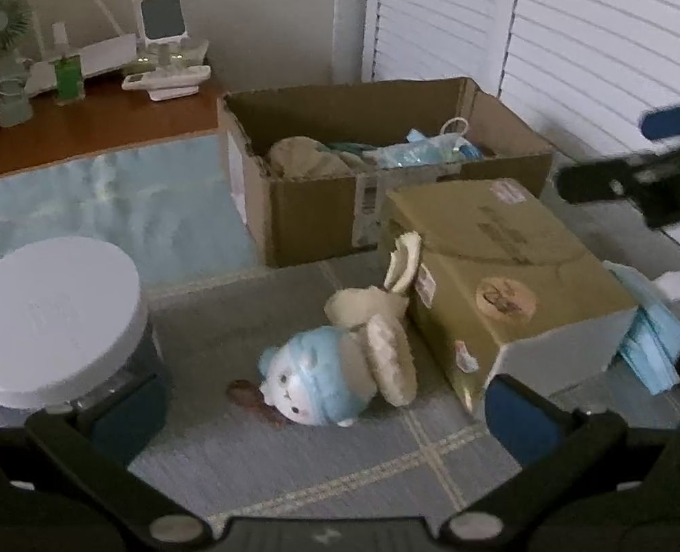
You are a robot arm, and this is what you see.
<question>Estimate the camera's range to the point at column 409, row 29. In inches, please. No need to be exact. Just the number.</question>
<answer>32</answer>
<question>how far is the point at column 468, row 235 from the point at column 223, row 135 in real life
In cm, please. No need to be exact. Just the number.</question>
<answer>21</answer>
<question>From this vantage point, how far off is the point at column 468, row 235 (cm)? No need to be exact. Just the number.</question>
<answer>27</answer>
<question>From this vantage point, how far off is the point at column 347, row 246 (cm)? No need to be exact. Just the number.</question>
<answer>34</answer>
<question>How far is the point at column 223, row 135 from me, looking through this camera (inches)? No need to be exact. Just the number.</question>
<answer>15</answer>
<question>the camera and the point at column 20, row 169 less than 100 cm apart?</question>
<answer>Yes</answer>
